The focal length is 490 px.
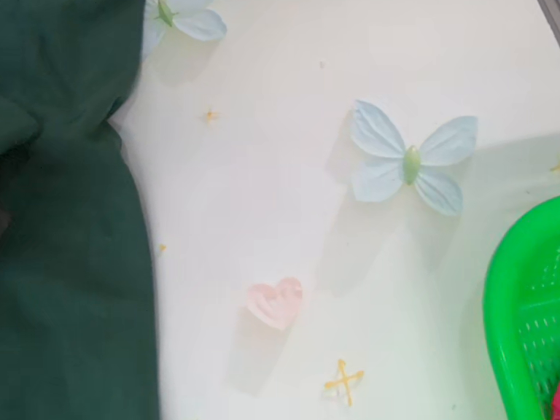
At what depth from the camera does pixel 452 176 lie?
0.362 metres

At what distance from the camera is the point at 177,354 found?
33.6cm

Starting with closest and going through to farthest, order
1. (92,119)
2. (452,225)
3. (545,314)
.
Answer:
(545,314)
(452,225)
(92,119)

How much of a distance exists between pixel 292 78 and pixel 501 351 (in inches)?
10.38

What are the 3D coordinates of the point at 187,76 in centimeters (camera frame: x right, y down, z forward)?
(-7.0, -10.0, 41.0)

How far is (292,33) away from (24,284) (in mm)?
258

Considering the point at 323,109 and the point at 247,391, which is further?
the point at 323,109

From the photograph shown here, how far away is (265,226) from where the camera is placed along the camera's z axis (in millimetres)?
360

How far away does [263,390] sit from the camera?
1.056 feet

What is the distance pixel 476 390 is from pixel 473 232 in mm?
102

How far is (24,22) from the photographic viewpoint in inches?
16.70

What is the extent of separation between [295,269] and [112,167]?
147mm

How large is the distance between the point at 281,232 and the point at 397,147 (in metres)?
0.109

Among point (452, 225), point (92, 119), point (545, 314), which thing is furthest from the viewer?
point (92, 119)

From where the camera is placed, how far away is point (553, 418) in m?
0.287

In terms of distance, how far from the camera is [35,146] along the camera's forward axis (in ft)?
1.275

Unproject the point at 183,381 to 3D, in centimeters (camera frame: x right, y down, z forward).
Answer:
(-5.5, 9.8, 32.9)

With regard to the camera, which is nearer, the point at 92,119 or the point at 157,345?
the point at 157,345

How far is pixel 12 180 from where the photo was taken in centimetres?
38.3

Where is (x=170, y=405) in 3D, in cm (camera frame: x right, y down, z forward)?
(-6.2, 11.0, 32.6)

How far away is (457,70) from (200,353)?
28.7 centimetres

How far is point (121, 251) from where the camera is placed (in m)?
0.357

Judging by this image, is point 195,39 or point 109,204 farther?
point 195,39
